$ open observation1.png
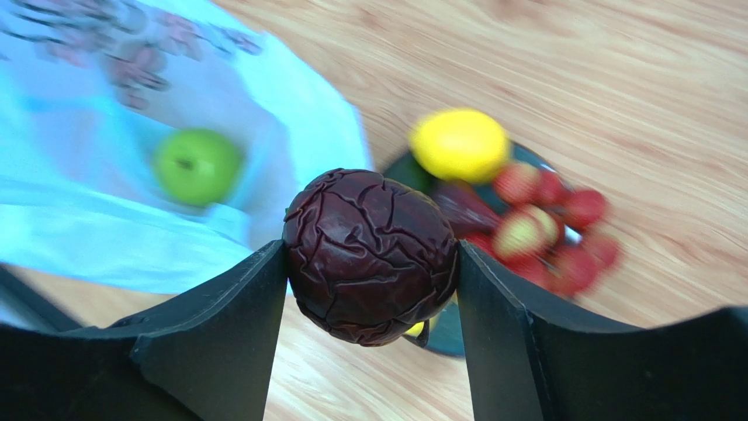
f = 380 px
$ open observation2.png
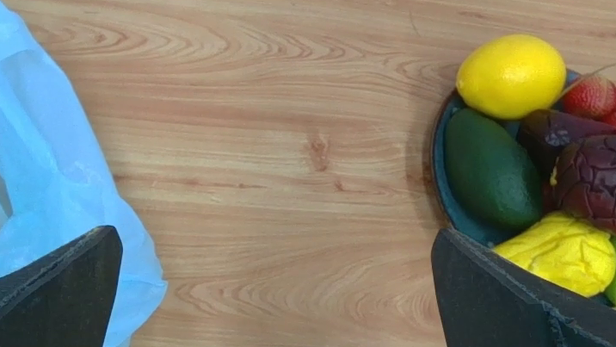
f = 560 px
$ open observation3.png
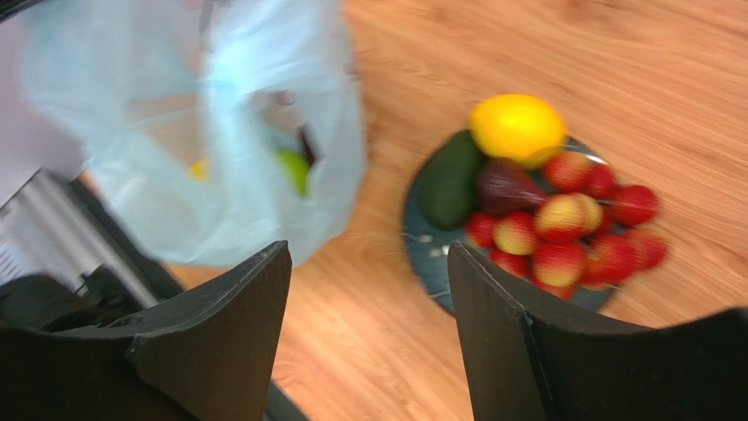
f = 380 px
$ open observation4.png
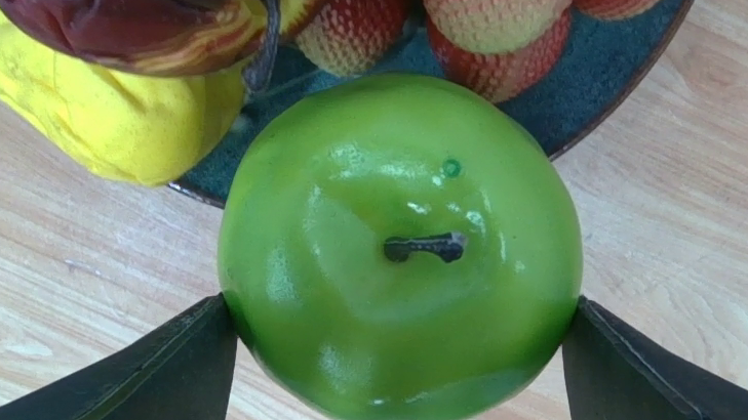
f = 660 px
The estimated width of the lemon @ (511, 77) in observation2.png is 79 millimetres.
